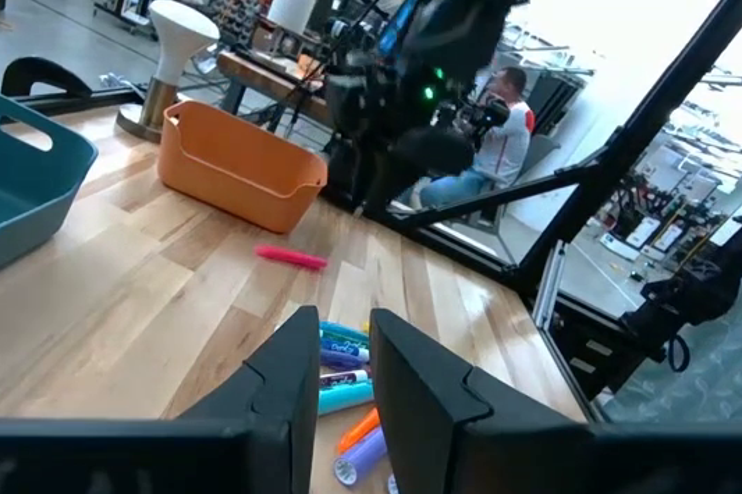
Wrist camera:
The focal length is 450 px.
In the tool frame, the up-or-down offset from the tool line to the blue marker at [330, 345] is 156 millimetres down.
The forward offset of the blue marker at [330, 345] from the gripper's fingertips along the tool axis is 248 millimetres.
